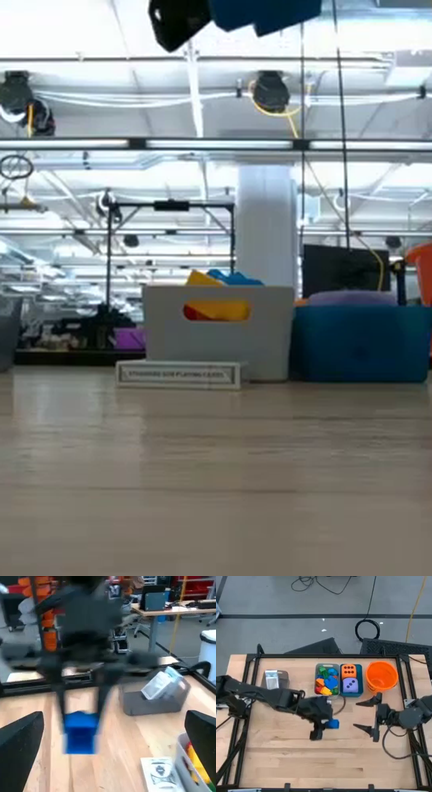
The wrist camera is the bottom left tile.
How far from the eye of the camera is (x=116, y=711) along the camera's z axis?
23.27 inches

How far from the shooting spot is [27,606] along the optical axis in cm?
237.3

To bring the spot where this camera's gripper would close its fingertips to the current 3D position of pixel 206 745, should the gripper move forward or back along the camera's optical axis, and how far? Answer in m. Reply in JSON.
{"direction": "back", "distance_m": 0.018}

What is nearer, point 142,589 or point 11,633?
point 142,589

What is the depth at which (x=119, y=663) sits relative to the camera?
227 mm

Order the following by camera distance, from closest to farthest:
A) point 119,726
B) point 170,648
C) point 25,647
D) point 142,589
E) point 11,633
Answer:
point 25,647 < point 119,726 < point 142,589 < point 170,648 < point 11,633

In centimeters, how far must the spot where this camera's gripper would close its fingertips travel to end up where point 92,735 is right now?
9.8

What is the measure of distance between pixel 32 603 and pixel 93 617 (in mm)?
2544

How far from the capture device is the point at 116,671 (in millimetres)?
215

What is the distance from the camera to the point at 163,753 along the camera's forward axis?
46.1cm

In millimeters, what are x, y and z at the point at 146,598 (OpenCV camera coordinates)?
(413, -938, 2162)

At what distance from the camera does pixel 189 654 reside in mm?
3109

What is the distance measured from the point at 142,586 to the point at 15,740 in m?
2.343

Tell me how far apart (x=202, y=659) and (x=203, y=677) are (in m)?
1.571

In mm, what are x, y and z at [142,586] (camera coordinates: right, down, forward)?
(372, -1046, 2111)

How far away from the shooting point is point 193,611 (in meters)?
2.249

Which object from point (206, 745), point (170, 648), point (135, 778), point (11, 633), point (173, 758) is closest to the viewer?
point (206, 745)

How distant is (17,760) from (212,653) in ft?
7.386

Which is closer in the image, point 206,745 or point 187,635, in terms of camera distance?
point 206,745

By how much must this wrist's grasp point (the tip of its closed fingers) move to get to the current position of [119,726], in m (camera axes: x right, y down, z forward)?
(0.028, 0.098, 0.425)

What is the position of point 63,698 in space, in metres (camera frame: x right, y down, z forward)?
(-0.050, 0.016, 0.212)

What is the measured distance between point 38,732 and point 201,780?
1.035 ft

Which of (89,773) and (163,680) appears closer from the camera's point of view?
(89,773)

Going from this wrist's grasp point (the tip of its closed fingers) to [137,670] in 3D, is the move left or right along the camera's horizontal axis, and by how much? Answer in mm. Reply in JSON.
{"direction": "right", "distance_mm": 33}

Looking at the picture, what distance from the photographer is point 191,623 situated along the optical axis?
4.636m

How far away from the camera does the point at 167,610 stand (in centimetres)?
221.0

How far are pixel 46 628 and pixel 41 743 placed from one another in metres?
2.349
